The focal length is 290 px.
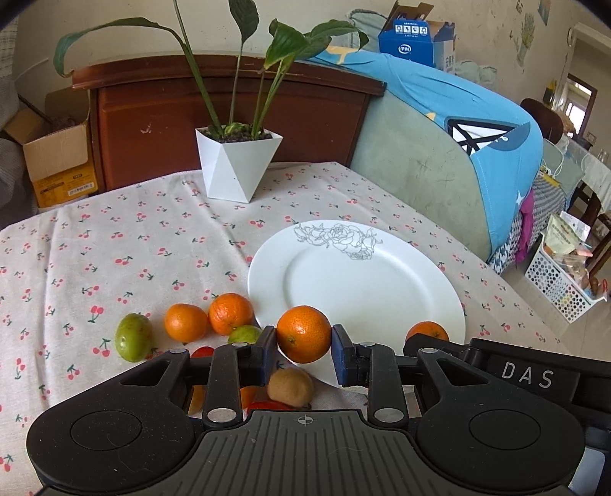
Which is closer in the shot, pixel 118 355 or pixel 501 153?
pixel 118 355

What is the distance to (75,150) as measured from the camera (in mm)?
318

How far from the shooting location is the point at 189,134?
32.9 centimetres

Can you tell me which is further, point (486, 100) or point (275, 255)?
point (486, 100)

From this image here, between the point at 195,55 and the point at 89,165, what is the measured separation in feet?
0.93

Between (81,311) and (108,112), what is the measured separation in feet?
0.77

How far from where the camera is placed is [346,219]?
36.0 cm

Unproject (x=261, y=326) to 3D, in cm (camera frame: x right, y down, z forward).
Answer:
(-3.2, 4.4, 19.5)

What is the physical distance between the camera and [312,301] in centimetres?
23.6

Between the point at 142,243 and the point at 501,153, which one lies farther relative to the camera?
the point at 501,153

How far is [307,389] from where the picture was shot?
0.530 feet

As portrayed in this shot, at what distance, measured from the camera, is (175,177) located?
0.35 m

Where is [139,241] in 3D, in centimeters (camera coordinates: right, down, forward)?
(-16.9, -2.3, 25.4)

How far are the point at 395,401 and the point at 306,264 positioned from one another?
0.677 ft

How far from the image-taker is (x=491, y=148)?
320 mm

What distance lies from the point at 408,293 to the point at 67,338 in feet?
1.00

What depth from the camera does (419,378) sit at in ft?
0.29
